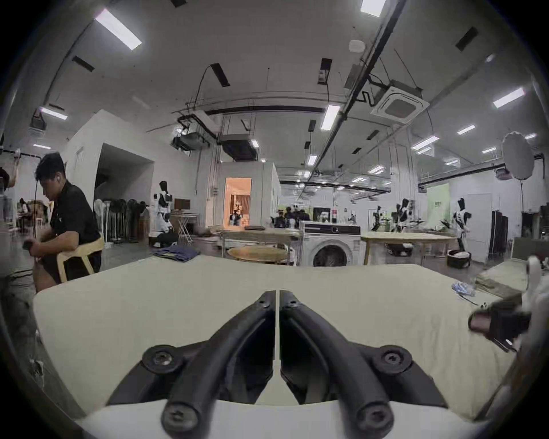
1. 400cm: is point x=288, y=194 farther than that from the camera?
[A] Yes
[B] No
[A]
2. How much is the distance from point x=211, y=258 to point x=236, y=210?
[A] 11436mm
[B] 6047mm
[B]
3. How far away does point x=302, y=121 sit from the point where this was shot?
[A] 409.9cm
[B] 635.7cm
[B]
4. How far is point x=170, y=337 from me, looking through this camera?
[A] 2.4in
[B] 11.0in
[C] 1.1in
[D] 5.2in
[B]
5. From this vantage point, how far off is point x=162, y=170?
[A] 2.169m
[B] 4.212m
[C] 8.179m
[B]
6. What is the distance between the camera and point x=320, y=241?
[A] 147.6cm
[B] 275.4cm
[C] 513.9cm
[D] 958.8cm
[A]
